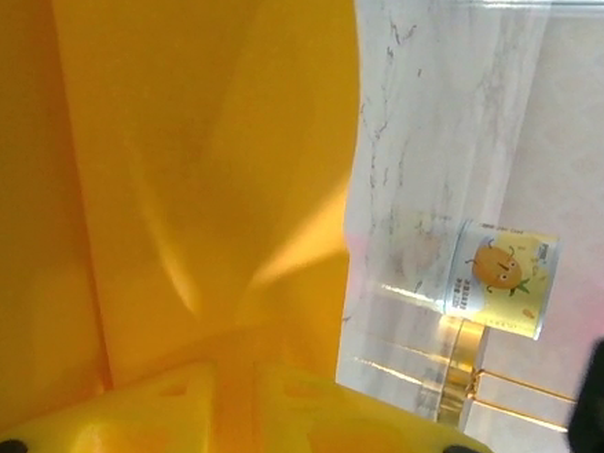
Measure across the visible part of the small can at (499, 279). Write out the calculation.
Physical size ≈ 7.0 cm
Opposite edges: (489, 325), (512, 229)
Apparent size = sqrt((512 - 489)^2 + (325 - 229)^2) = 99 px
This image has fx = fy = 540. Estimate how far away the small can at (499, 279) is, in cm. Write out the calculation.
Distance = focal length * physical size / apparent size = 540 * 7.0 / 99 = 38.2 cm
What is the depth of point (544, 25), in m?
0.632
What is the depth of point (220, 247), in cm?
8.7
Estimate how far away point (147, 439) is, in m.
0.070
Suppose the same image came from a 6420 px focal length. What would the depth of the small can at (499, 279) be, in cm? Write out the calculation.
Distance = focal length * physical size / apparent size = 6420 * 7.0 / 99 = 453.9 cm
